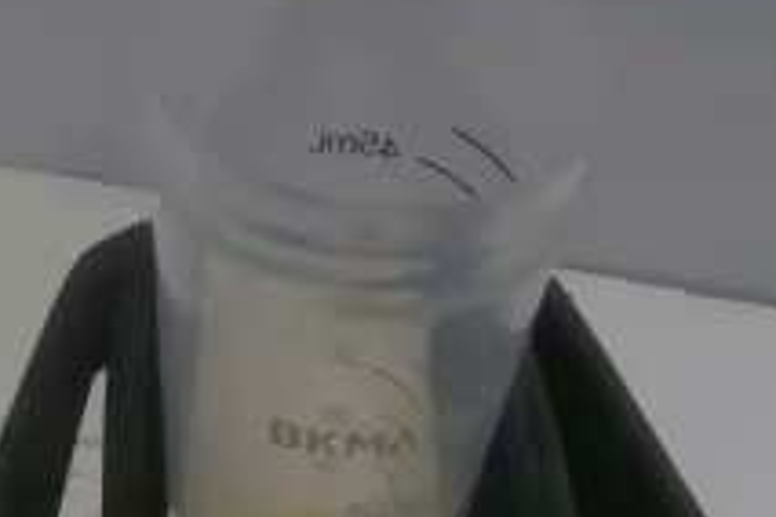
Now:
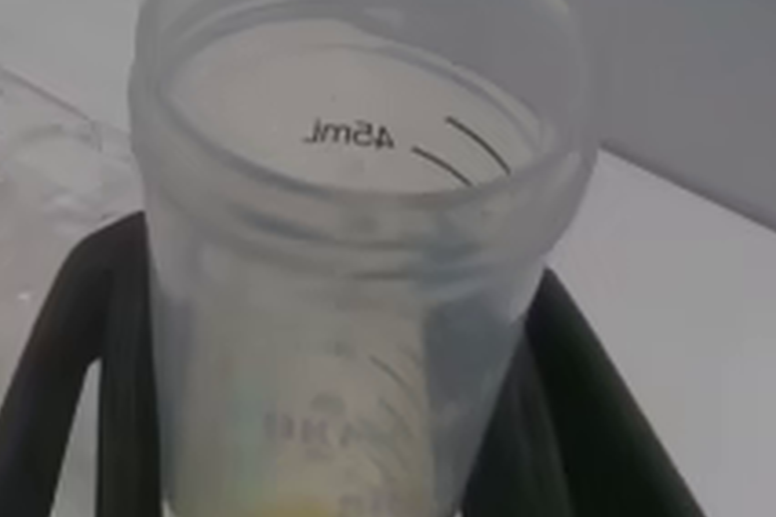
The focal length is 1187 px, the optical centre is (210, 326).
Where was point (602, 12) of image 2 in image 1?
[743, 156]
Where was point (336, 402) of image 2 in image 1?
moved
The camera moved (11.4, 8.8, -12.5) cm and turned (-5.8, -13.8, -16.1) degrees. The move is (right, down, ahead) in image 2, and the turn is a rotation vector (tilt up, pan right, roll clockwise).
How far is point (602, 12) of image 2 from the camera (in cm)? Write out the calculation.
Match in image 1: (743, 156)
Lens distortion: small
With the camera's turn undone = (743, 156) rotated by (5.8, 13.8, 16.1) degrees = (1197, 223)
Disparity in x = 1197 - 602 = 595 px
Pixels from centre = 1197 - 210 = 987 px
Depth = (focal length × move right - pixels from centre × move ahead) / disparity = (1187 × 11.4 - 987 × (-12.5)) / 595 = (13531.8 - (-12337.5)) / 595 = 25869.3 / 595 = 43.5 cm
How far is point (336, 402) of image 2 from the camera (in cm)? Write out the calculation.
Match in image 1: it moved, so can't triangulate
Depth by eye ≈ 9.8 cm
